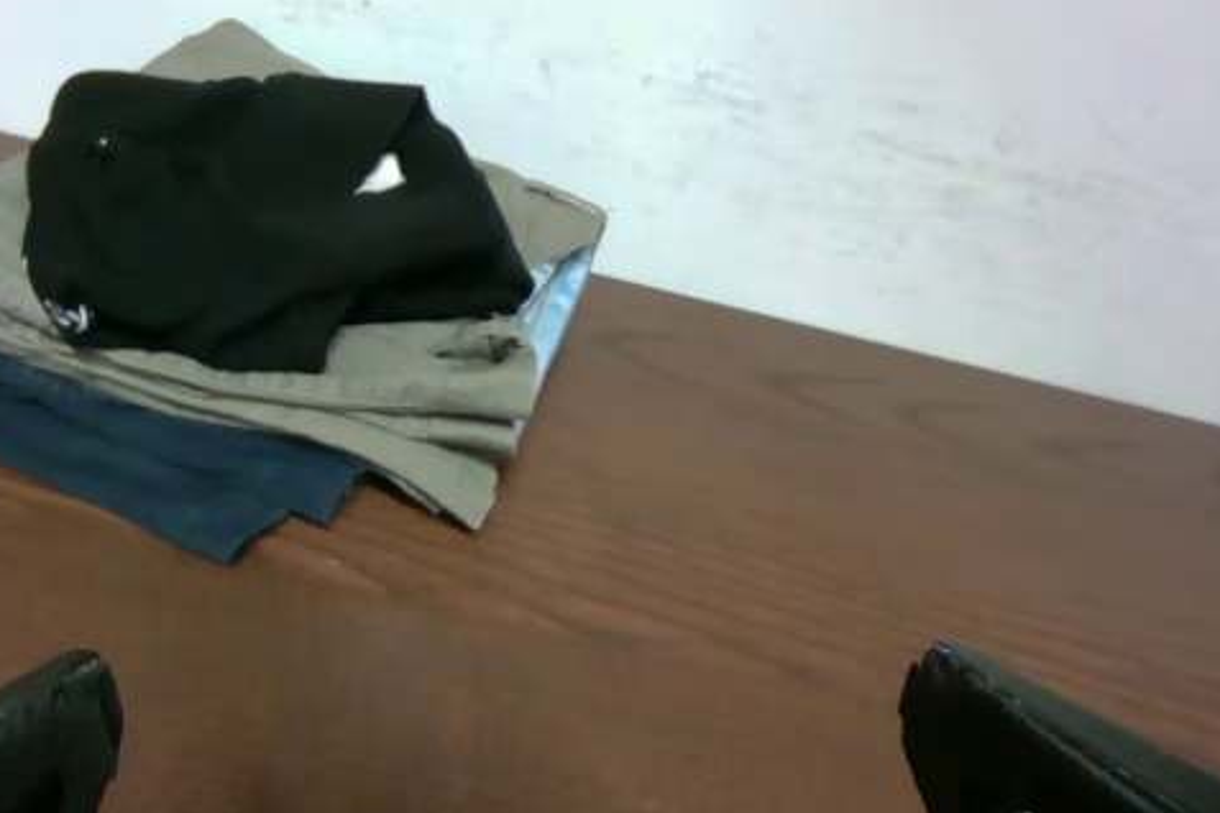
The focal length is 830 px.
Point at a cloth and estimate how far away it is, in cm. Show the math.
Position in the image: (211, 246)
Edge pixels: (29, 220), (505, 226)
Apparent size = sqrt((505 - 29)**2 + (226 - 220)**2) = 476 px
Real size ~ 19.8 cm
Distance from the camera = focal length * real size / apparent size = 830 * 19.8 / 476 = 34.5 cm
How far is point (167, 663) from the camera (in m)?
0.27
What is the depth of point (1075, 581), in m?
0.42
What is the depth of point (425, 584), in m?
0.33
